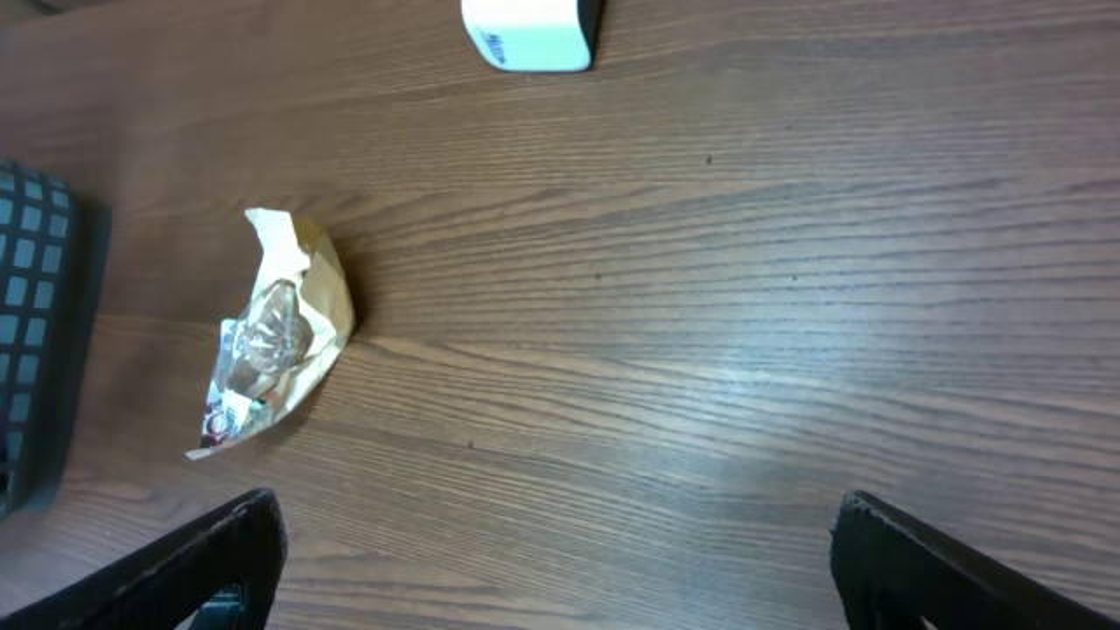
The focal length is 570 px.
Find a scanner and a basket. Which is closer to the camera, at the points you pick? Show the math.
Scanner: pixel (532, 32), depth ≈ 39.7 cm
Basket: pixel (35, 315), depth ≈ 56.9 cm
Depths: 39.7 < 56.9
Answer: scanner
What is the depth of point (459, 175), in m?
0.454
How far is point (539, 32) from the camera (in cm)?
39.6
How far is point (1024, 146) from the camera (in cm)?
31.3
